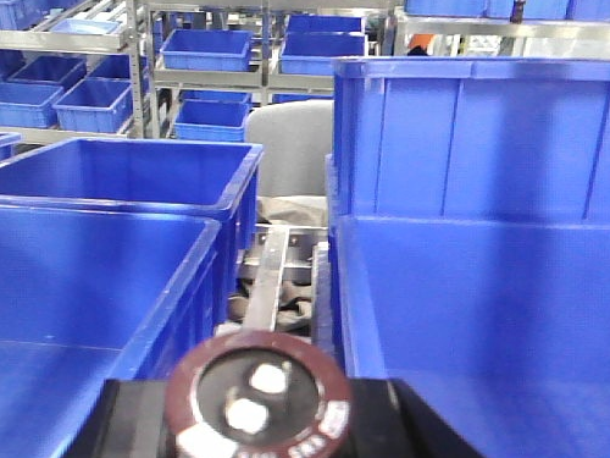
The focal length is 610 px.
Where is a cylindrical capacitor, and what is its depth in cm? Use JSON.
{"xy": [256, 399], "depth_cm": 9.4}
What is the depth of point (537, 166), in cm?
58.3
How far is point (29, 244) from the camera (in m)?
0.611
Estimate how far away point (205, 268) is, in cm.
51.9
